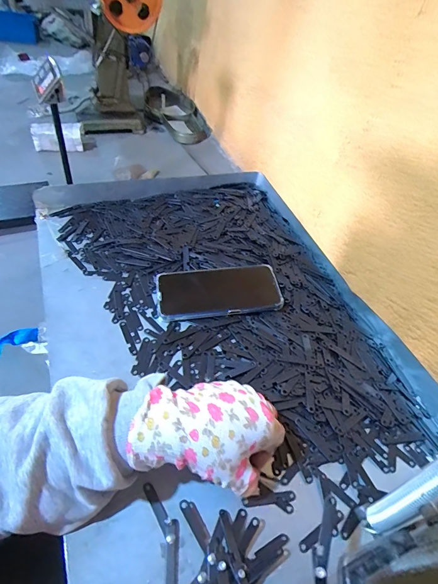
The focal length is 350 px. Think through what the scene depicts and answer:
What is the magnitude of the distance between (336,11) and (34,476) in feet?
5.43

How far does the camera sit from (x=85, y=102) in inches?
94.37

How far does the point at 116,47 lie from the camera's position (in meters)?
2.03

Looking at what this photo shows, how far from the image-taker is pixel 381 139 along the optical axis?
1.28 meters

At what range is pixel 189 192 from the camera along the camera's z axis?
63.7 centimetres

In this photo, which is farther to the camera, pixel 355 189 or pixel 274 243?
pixel 355 189

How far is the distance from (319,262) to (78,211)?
1.293 feet

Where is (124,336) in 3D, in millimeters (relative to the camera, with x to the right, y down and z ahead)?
(-115, 55, 429)

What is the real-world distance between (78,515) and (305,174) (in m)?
1.70

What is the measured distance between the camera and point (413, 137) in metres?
1.16

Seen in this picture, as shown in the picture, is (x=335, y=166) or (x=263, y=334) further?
(x=335, y=166)

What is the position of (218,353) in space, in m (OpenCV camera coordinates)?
(0.000, 0.074, 0.424)

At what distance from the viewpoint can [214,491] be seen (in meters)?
0.33

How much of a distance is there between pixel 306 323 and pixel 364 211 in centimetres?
110.1

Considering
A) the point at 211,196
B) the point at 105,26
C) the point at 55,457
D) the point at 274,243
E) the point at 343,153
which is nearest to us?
the point at 55,457

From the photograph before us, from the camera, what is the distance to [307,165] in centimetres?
170.2

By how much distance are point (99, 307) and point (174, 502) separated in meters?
0.25

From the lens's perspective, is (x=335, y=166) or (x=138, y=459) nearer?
(x=138, y=459)

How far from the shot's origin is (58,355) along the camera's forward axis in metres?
0.40

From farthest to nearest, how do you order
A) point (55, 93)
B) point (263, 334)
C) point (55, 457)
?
point (55, 93) > point (263, 334) > point (55, 457)

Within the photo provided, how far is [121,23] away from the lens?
1899 mm

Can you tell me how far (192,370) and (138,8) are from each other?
89.29 inches

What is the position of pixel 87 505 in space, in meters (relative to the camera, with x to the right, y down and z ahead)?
(-0.104, 0.170, 0.280)
